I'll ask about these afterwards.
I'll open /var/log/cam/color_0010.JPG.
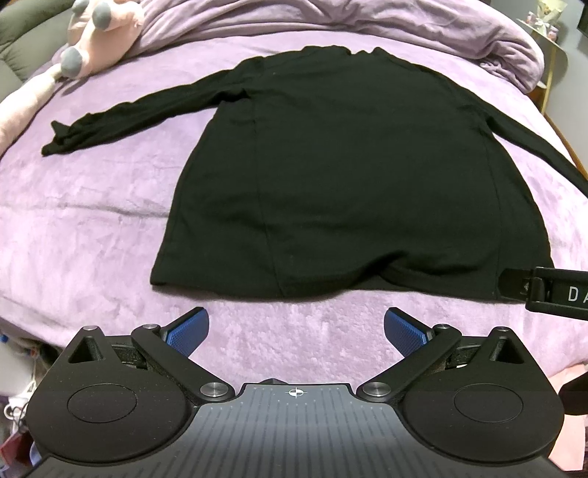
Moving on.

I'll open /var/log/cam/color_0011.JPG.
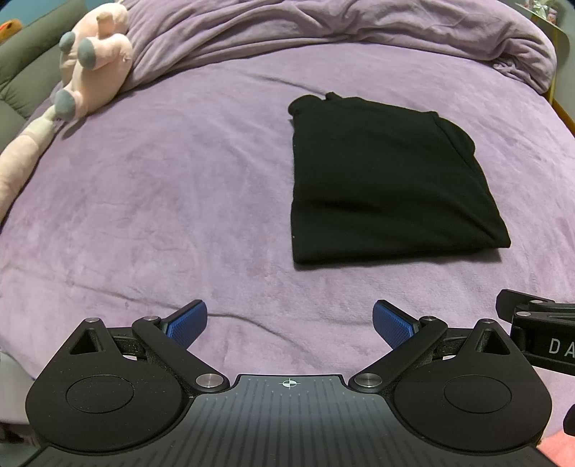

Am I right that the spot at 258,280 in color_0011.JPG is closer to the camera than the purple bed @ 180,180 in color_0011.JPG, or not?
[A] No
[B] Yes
[B] Yes

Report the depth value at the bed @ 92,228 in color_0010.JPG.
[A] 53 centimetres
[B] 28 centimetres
[B] 28 centimetres

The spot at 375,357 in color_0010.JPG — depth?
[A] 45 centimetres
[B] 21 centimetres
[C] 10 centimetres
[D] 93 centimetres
[B] 21 centimetres

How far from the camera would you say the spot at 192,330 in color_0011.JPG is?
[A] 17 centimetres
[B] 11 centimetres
[B] 11 centimetres

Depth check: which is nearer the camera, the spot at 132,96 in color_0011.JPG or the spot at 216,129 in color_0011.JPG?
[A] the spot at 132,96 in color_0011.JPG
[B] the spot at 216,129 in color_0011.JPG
[B] the spot at 216,129 in color_0011.JPG

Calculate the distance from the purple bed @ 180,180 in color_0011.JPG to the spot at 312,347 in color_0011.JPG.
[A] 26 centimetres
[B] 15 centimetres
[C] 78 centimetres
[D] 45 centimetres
[A] 26 centimetres

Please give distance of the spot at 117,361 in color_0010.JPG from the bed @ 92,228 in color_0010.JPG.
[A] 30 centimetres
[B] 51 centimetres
[A] 30 centimetres

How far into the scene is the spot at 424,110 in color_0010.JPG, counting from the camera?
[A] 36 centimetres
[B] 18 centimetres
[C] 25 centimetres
[A] 36 centimetres

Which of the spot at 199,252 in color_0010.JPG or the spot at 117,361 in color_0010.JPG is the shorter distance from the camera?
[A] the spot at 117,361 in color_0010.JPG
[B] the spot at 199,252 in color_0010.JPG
[A] the spot at 117,361 in color_0010.JPG

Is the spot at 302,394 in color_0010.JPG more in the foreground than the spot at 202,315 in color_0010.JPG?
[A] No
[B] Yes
[B] Yes

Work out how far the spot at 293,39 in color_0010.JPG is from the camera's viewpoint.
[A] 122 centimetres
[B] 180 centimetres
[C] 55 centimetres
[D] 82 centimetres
[C] 55 centimetres

